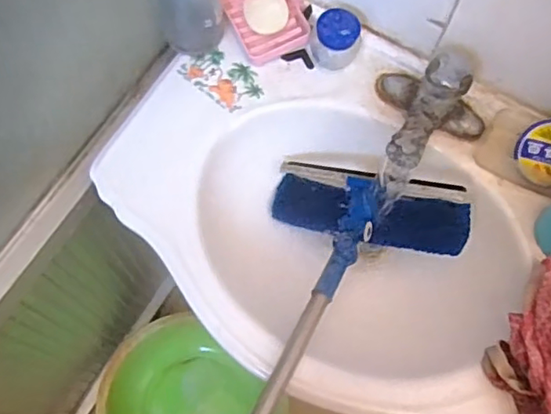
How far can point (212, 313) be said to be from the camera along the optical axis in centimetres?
58.9

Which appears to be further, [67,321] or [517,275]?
[67,321]

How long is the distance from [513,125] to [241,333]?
37.7 cm

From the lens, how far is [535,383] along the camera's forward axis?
0.526m

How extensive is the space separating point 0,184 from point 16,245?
0.285 feet

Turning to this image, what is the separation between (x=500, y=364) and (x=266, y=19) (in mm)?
453

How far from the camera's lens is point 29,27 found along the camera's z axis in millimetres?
547

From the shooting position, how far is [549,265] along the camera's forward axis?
1.922 feet

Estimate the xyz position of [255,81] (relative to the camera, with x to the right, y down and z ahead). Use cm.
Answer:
(-2.3, -14.8, 69.7)

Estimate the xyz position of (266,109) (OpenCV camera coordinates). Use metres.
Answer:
(-0.010, -0.113, 0.686)

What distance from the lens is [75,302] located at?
93.5 cm

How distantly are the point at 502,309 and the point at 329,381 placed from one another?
0.212 metres

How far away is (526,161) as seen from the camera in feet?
2.094

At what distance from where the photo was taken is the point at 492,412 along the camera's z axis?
56.3 cm

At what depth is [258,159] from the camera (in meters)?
0.698

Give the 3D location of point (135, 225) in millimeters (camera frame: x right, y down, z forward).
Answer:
(-150, 20, 627)

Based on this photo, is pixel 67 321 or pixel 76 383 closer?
pixel 67 321

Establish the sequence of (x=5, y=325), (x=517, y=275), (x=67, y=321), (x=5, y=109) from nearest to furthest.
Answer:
(x=5, y=109) → (x=517, y=275) → (x=5, y=325) → (x=67, y=321)

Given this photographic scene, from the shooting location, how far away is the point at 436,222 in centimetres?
63.8

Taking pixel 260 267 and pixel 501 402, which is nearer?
pixel 501 402

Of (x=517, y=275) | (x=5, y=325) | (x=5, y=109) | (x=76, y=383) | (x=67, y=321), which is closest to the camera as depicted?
(x=5, y=109)

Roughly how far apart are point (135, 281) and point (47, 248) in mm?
440

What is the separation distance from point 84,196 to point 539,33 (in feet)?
1.947
